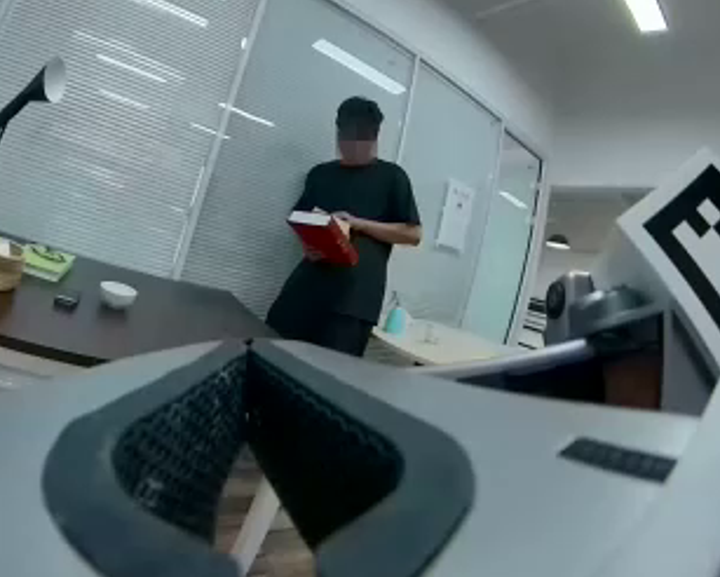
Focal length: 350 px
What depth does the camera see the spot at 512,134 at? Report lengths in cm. 292 centimetres
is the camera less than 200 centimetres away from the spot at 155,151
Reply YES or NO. YES
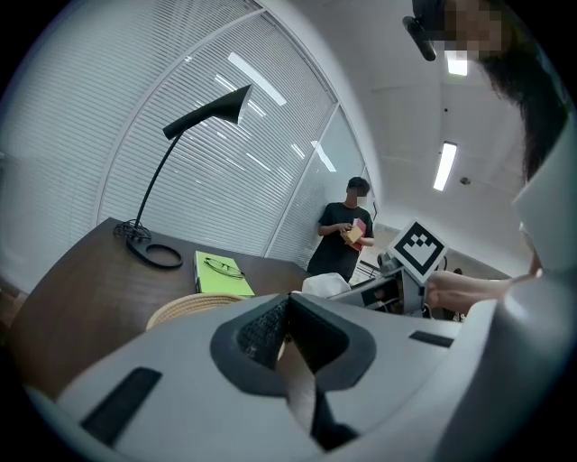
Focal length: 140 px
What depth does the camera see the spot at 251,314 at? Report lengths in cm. 7 centimetres
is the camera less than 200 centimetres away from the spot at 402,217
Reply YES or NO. NO
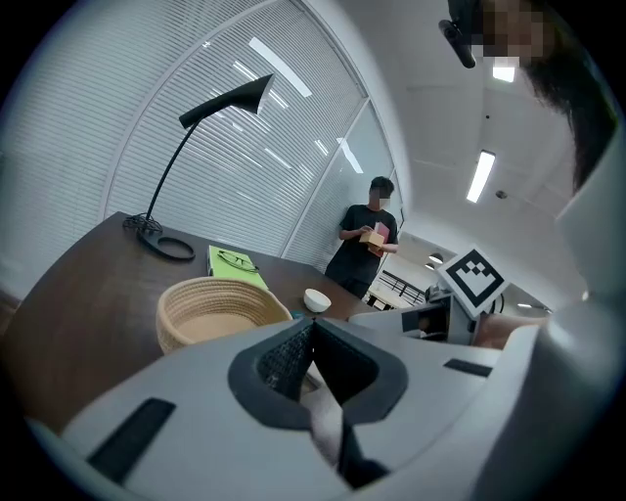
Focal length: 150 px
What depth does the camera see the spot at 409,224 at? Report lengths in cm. 336 centimetres
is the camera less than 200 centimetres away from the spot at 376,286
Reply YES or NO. YES
